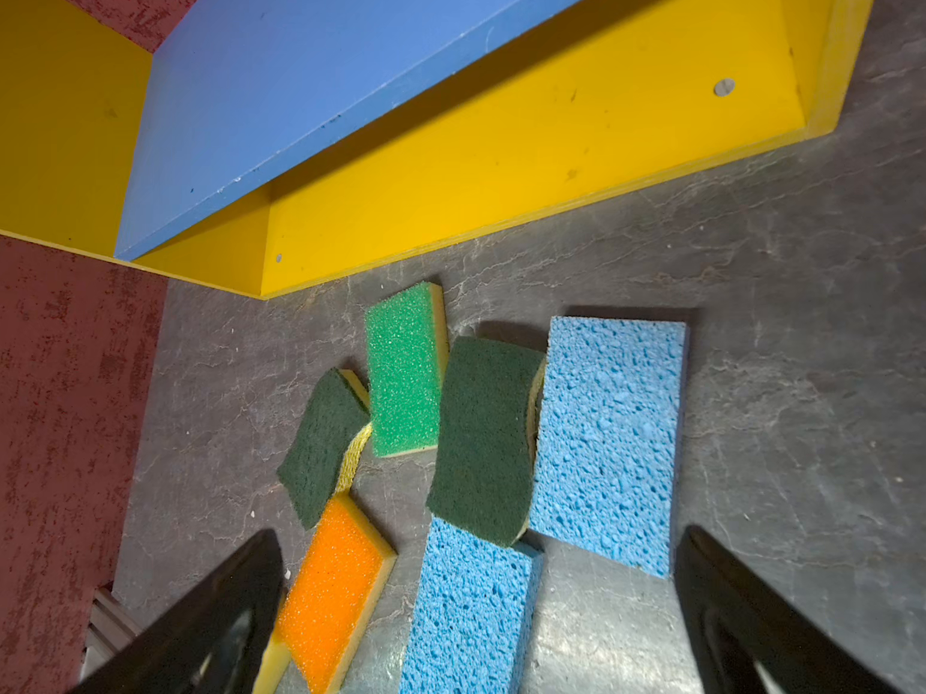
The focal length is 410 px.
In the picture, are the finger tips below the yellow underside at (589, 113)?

Yep.

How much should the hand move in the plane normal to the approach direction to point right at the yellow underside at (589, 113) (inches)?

Aligning the claw with the yellow underside at (589, 113) in the end effector's frame takes 3.2 inches to the right and 3.3 inches up.

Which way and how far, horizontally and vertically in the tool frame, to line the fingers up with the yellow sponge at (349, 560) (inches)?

To line the gripper up with the yellow sponge at (349, 560) in its own frame, it should move 3.5 inches to the left and 7.8 inches down.

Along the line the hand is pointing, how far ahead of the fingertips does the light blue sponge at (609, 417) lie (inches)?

4.5 inches more.

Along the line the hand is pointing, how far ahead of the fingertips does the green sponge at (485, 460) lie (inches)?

4.9 inches more.

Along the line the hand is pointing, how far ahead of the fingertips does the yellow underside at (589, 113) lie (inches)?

9.1 inches more.

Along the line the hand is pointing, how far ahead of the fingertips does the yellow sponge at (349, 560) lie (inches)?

5.3 inches more.

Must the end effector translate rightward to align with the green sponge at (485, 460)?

Yep.

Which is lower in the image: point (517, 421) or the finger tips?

The finger tips are lower in the image.

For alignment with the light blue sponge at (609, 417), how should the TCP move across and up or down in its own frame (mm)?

It's 77 millimeters to the right and 55 millimeters down.

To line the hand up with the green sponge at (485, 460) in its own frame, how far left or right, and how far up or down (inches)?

In the end effector's frame, pointing the fingers straight at the green sponge at (485, 460) calls for a shift of 0.4 inches to the right and 3.7 inches down.

